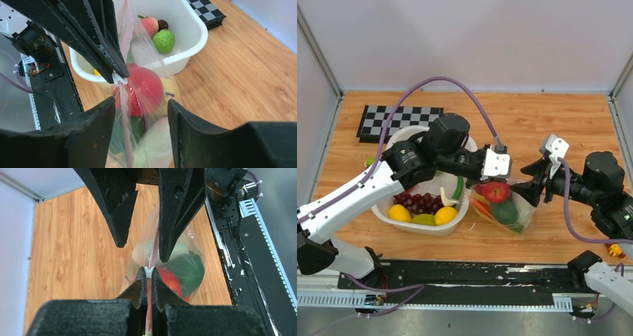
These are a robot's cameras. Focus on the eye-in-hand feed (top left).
Taking depth into account, point (180, 140) and the bumpy green fruit @ (163, 40) are 41.3 cm apart.
The photo places point (80, 44) at a depth of 10.9 cm.
From the viewpoint, point (157, 32) is farther than point (102, 104) by approximately 38.0 cm.
In camera coordinates, the bumpy green fruit @ (163, 40) has a depth of 46.7 cm.
